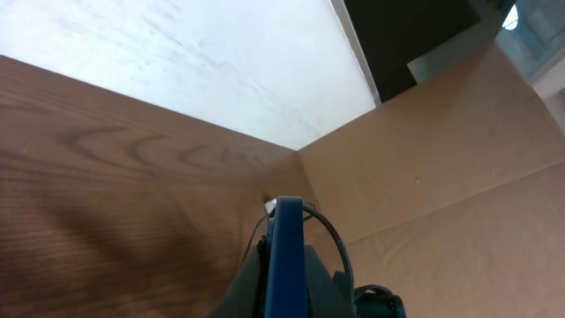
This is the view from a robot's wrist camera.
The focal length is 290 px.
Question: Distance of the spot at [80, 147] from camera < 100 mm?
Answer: no

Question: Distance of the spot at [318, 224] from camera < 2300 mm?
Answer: yes

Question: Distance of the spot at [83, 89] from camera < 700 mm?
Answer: yes

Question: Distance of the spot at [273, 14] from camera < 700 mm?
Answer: yes

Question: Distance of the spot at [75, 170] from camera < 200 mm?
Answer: no

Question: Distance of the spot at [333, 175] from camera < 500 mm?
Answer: no

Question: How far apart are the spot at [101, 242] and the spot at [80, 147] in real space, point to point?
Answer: around 126 mm

